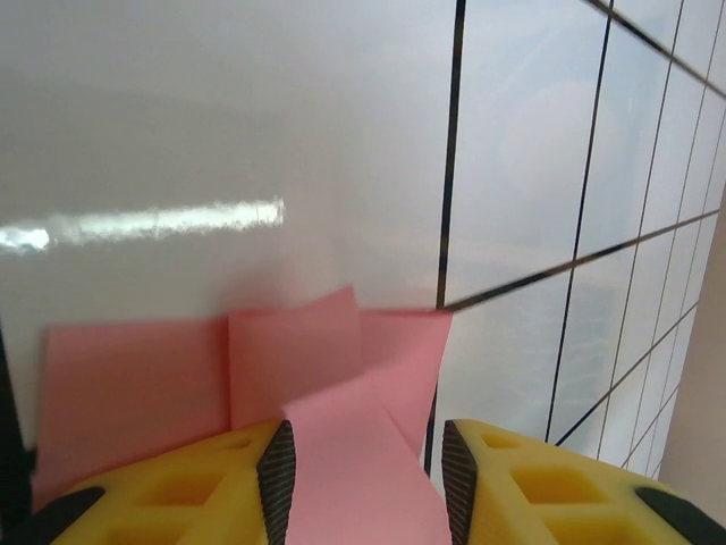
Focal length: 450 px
Q1. What 3D move, in the hand's own frame, puts the fingertips on the pink paper sheet near (x=364, y=491) (millimeters)?
A1. 0 mm left, 30 mm down, 11 mm forward

